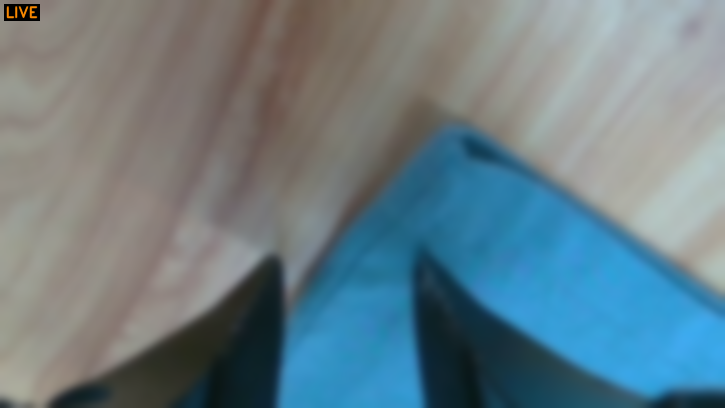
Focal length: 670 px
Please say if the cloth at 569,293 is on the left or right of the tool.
right
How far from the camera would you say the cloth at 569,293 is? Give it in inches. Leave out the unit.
5.9
